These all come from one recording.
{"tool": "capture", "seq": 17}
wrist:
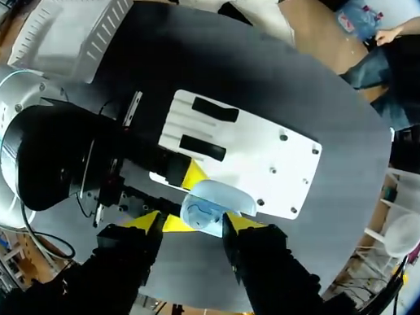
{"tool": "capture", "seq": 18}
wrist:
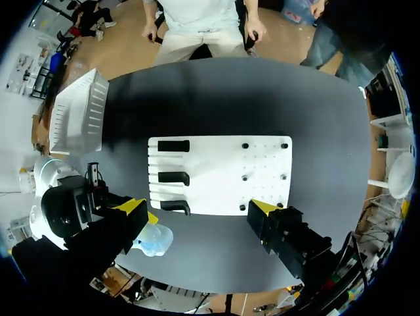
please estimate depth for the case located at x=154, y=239 9.6 centimeters or so.
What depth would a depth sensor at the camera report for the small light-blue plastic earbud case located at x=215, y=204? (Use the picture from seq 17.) The camera is 11.3 centimeters from the small light-blue plastic earbud case located at x=215, y=204.
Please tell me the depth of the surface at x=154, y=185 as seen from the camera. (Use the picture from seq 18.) The surface at x=154, y=185 sits about 28.3 centimeters away.
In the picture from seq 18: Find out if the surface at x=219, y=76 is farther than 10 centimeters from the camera yes
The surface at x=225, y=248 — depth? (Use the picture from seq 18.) About 26.7 centimeters.
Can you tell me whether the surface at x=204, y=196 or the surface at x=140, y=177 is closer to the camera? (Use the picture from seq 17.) Should be the surface at x=204, y=196.
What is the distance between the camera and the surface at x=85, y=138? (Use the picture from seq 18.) 25.5 centimeters or so.
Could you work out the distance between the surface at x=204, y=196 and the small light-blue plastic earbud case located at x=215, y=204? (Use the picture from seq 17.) The distance is about 1.2 centimeters.
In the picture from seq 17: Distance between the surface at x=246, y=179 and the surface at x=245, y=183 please Roughly 0.6 centimeters.
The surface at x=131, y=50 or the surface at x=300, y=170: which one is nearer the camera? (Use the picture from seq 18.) The surface at x=300, y=170, by the look of it.
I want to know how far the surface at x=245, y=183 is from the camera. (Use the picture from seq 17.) Roughly 29.1 centimeters.
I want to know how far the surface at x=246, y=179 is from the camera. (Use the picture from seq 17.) Maybe 29.0 centimeters.
